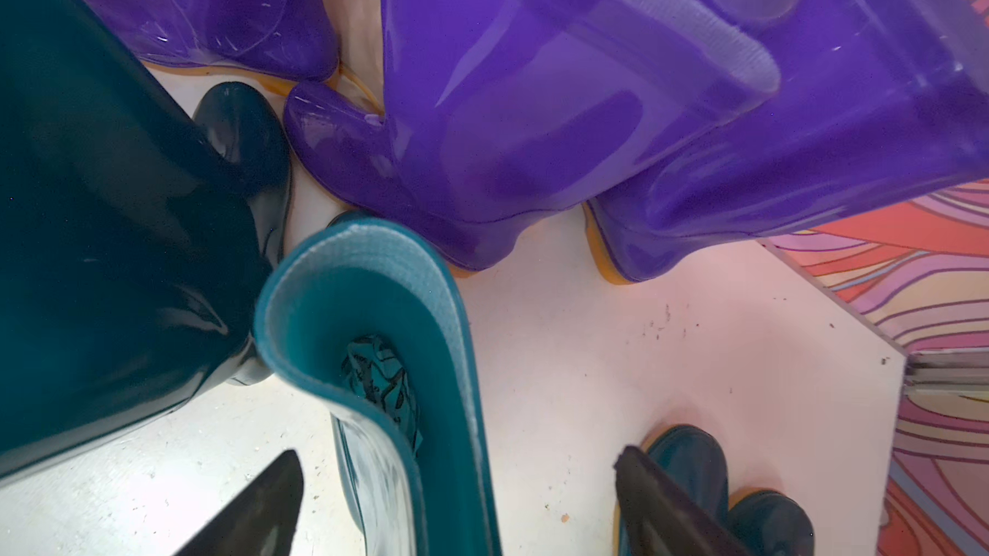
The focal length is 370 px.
Query: In the wrist cam view, is the purple boot located at <883, 124> up or down from where the gripper points, and by how much (millimeters)?
Result: Move 60 mm up.
Query: how much to nudge the hand left or right for the purple boot located at <883, 124>
In millimeters, please.
Result: About 220 mm right.
Query: How far must you still advance to be level with the purple boot located at <883, 124> (millimeters)?
Result: 143 mm from the fingertips.
